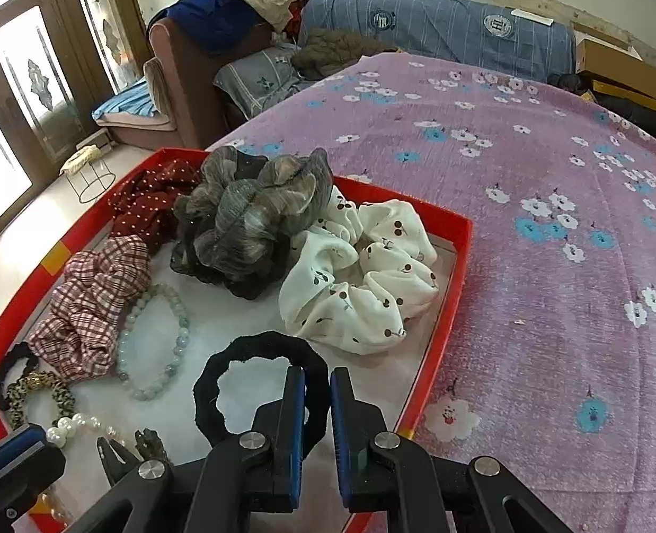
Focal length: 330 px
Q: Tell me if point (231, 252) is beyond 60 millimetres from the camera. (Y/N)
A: Y
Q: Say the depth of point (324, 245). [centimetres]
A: Depth: 14.2 centimetres.
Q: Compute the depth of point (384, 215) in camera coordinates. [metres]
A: Somewhere near 0.174 metres.
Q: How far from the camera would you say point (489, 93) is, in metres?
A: It's 0.384 metres away.
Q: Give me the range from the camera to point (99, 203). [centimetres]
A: Approximately 21.2 centimetres.
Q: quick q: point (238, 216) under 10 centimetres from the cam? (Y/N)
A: N
